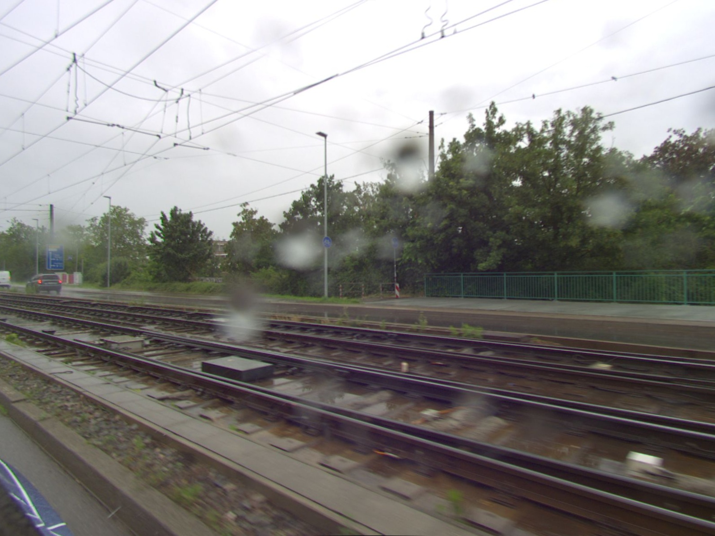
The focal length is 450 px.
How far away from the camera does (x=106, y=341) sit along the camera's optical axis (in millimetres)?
10586

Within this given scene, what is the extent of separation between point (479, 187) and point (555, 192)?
3.56 metres

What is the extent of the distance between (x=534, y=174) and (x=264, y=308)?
582 inches

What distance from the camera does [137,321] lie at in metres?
14.3

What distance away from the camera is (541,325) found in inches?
496

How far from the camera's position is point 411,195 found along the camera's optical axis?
27398 mm

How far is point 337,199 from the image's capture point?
3586 cm

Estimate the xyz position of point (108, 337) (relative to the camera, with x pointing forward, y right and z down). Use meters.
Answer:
(11.01, -6.00, 1.63)

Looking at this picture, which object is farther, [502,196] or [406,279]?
[406,279]

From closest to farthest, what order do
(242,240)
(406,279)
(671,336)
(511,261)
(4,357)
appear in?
(4,357)
(671,336)
(511,261)
(406,279)
(242,240)

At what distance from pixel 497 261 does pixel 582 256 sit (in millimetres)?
4443

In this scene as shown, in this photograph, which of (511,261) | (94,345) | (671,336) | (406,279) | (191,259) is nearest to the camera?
(94,345)

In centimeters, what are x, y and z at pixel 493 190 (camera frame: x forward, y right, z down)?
(2153, 665, -365)

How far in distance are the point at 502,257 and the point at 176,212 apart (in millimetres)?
26166

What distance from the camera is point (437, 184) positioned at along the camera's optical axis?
870 inches

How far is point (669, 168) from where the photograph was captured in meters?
28.7

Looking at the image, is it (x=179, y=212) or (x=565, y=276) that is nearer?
(x=565, y=276)

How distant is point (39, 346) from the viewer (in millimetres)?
9452

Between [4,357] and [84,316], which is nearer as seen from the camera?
[4,357]

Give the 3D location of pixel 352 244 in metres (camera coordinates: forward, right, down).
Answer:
(33.73, -0.34, -1.77)

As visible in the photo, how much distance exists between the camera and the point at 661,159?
33145 millimetres

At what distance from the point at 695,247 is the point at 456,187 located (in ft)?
42.8

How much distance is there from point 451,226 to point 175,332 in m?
14.7
